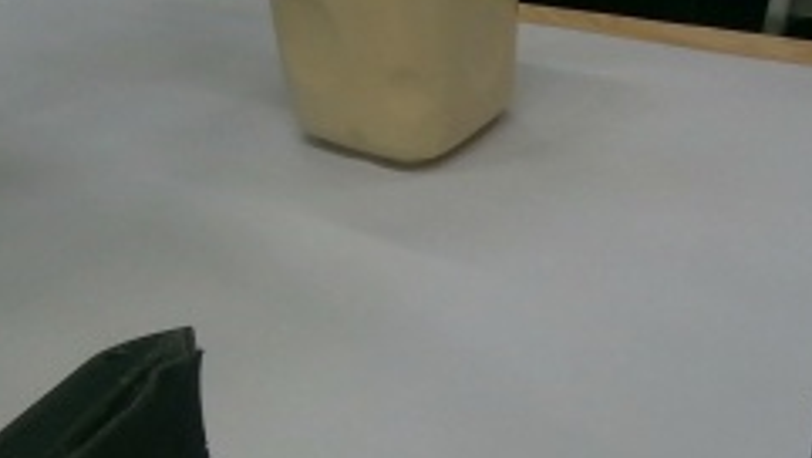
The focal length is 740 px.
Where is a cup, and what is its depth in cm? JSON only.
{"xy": [402, 35], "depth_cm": 26.6}
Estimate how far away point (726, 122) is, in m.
0.327
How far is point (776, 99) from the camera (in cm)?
34.5
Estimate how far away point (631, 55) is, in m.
0.394
